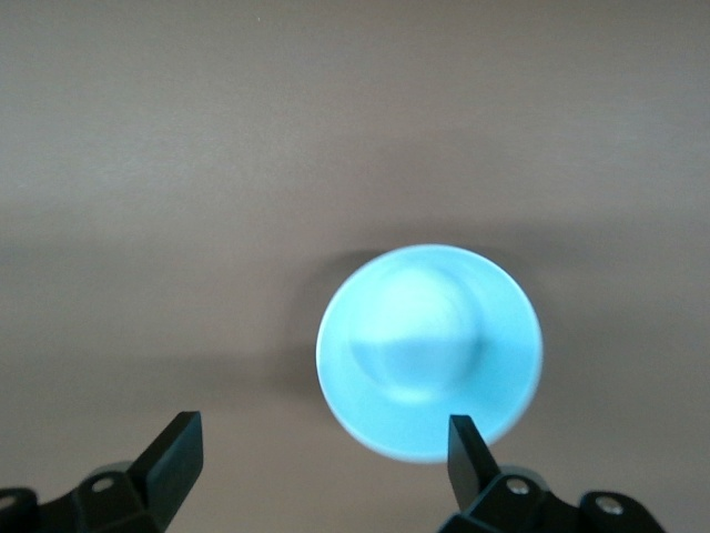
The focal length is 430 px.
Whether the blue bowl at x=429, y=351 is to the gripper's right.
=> yes
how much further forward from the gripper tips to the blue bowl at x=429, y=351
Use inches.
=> Approximately 4.2 in.
